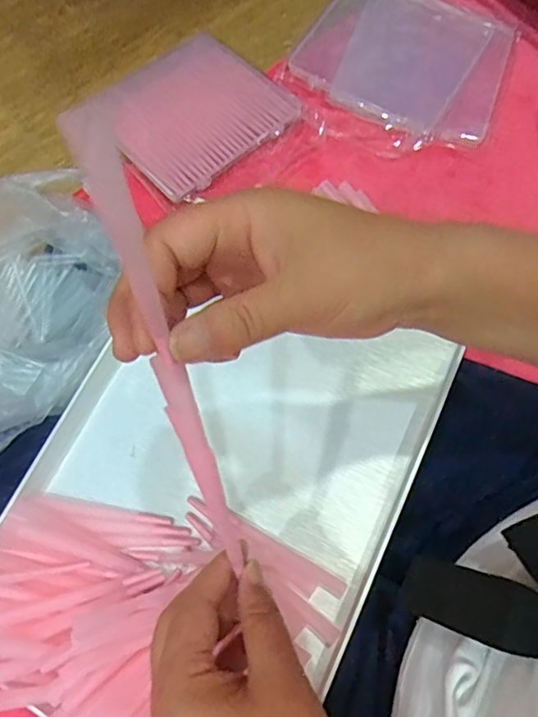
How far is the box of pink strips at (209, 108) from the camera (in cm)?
70.3
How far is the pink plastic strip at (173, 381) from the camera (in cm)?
23.0
